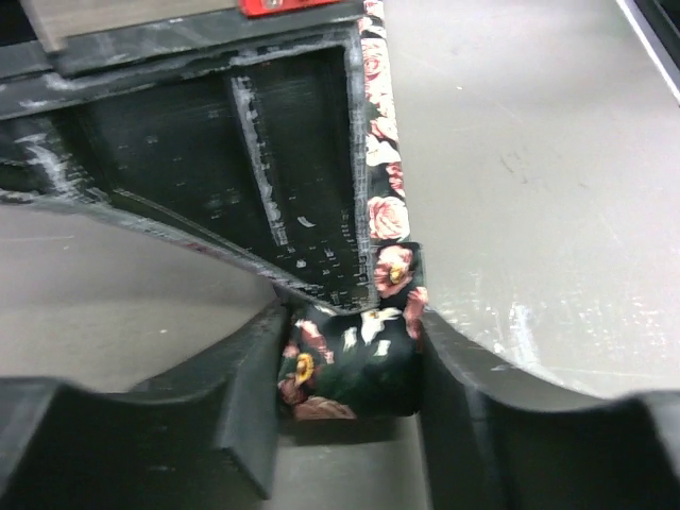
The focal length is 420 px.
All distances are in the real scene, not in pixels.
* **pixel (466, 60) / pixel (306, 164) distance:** 6.9 inches
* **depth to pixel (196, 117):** 3.2 inches
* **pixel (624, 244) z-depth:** 6.9 inches
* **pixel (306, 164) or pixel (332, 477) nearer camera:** pixel (306, 164)
